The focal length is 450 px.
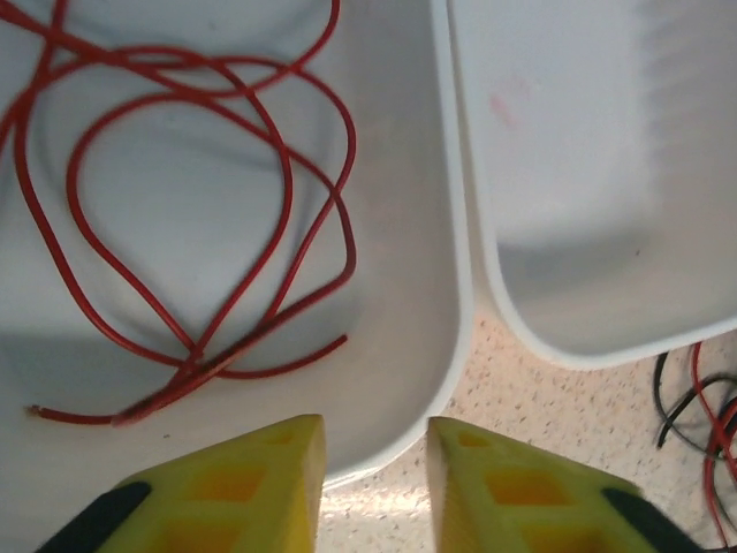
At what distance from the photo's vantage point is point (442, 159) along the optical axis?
0.138 m

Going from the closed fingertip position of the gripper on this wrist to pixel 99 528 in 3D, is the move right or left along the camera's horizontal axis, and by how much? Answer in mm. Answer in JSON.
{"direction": "left", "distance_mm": 34}

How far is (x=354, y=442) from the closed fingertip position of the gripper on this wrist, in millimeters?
52

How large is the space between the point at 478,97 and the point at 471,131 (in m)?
0.082

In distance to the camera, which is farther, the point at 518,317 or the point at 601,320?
the point at 601,320

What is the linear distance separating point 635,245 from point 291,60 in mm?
204

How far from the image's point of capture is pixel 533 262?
22.5cm

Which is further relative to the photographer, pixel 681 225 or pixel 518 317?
pixel 681 225

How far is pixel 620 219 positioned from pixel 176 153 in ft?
0.732

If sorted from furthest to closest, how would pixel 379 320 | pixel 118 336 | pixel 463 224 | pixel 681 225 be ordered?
pixel 681 225 > pixel 379 320 > pixel 118 336 > pixel 463 224

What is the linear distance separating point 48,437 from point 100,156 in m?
0.102

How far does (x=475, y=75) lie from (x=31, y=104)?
0.581ft

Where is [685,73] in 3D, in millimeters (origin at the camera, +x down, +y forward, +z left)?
(-102, 222, -159)

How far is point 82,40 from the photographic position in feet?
0.503

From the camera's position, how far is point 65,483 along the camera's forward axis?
16.1cm

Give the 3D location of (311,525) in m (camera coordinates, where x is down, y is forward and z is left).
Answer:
(0.045, 0.081, 0.010)

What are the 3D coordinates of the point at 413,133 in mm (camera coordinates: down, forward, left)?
(-48, 151, -15)

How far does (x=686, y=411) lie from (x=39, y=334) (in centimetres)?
34.3

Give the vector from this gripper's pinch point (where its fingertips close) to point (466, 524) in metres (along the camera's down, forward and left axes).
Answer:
(-0.001, -0.033, -0.012)

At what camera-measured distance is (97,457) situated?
16.4 cm

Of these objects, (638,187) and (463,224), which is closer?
(463,224)

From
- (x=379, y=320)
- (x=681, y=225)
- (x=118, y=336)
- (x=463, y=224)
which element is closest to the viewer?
(x=463, y=224)

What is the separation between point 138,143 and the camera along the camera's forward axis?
6.36 inches

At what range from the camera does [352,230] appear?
0.190 metres

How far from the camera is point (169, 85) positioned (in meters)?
0.164

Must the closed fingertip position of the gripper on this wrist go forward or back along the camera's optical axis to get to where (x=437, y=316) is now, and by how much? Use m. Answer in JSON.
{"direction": "forward", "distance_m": 0.059}

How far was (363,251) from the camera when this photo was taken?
19.1 cm
